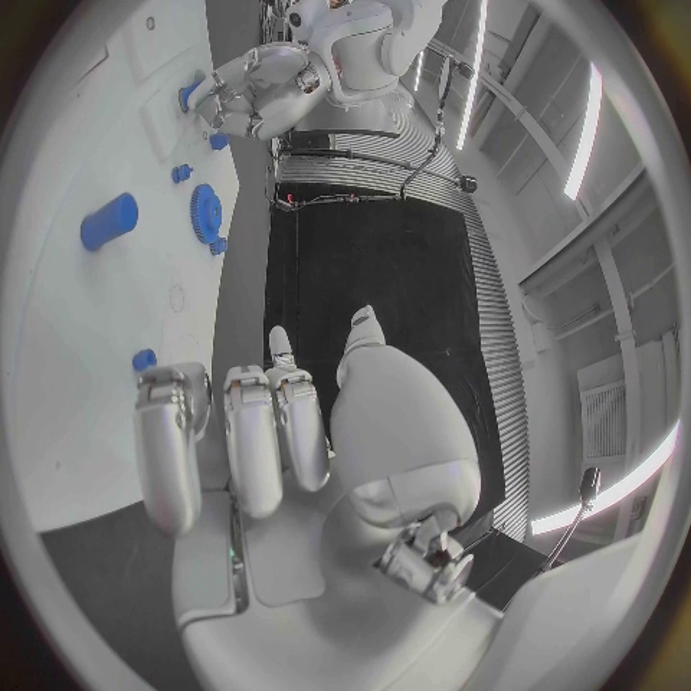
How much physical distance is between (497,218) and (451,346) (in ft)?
5.472

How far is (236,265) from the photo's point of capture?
1.132 ft

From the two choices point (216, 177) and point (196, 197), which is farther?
point (216, 177)

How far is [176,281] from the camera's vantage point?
154 mm

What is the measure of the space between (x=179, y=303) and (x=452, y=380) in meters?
1.259

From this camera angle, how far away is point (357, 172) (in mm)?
1048

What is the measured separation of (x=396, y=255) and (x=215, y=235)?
103.2 centimetres

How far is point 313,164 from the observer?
101.5 centimetres

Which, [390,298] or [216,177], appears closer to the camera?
[216,177]

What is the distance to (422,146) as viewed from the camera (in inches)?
58.20

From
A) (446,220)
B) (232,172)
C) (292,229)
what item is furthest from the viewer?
(446,220)

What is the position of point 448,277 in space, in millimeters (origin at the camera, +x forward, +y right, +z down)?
(1132, 713, -360)

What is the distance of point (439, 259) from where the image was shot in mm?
1129

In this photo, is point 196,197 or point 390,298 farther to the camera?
point 390,298

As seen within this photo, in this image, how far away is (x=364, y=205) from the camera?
3.429 feet

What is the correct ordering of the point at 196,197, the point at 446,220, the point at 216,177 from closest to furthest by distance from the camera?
the point at 196,197, the point at 216,177, the point at 446,220

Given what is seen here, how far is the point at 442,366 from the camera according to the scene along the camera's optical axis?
105.7 cm

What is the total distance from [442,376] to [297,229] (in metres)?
1.057

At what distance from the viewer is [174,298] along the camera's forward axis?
0.500ft

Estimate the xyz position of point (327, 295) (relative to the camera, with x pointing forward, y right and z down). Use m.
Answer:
(0.961, -0.063, -0.199)

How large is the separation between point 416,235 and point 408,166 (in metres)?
0.364

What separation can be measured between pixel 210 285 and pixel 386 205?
3.802ft

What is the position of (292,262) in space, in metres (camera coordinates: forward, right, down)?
(0.943, -0.241, -0.339)
